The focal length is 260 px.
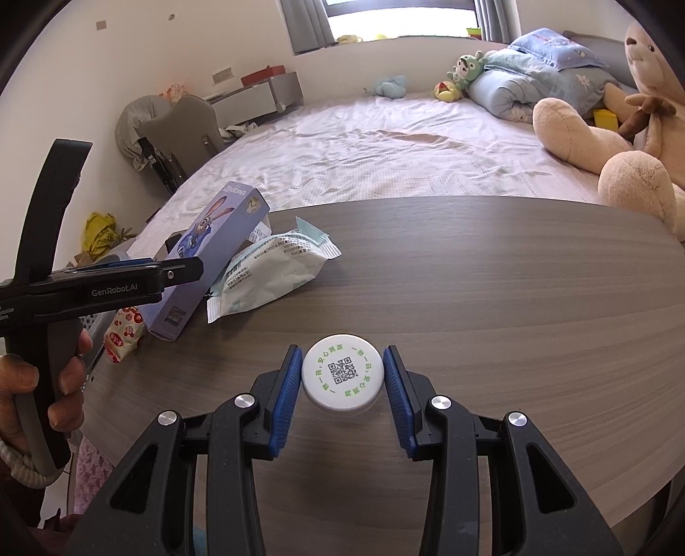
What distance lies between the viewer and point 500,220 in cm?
20.9

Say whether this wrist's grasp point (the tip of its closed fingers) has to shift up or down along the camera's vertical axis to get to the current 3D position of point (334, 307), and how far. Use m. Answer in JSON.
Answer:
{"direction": "up", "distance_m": 0.022}

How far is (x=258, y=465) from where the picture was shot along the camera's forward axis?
0.119 metres

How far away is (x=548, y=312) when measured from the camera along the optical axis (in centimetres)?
14.0

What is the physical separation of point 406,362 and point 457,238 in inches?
4.70

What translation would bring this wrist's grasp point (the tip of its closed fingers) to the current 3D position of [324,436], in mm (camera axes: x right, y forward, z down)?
(-11, -2, 45)

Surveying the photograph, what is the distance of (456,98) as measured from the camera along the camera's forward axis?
1001 millimetres

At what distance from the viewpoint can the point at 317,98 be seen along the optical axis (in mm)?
1387

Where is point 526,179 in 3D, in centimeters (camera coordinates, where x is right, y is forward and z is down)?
(38.8, 42.4, -22.7)

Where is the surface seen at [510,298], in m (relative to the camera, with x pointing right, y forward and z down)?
(0.116, 0.156, 0.008)

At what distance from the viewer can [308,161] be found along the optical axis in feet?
2.130

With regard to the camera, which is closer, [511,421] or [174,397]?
[511,421]

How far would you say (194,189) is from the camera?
75.0 centimetres

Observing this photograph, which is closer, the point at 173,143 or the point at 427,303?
the point at 427,303

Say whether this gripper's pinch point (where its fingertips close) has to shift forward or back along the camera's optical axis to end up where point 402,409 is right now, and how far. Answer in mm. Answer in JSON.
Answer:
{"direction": "back", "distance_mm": 51}

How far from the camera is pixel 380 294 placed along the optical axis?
184 millimetres

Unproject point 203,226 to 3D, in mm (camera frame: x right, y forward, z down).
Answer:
(-120, 199, -52)

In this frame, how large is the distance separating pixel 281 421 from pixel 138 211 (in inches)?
73.29

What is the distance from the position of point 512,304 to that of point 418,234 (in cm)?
10.0

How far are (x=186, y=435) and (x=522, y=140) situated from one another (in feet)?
3.089

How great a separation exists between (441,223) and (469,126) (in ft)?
2.514

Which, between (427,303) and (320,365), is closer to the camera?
(320,365)

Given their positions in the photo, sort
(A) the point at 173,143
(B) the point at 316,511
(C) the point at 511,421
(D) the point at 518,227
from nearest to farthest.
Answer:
(C) the point at 511,421 < (B) the point at 316,511 < (D) the point at 518,227 < (A) the point at 173,143

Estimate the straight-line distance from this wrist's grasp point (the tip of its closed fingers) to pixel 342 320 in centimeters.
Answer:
4.8

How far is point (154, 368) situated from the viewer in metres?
0.178

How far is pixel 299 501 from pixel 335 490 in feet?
0.068

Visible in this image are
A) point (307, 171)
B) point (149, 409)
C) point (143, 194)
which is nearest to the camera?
point (149, 409)
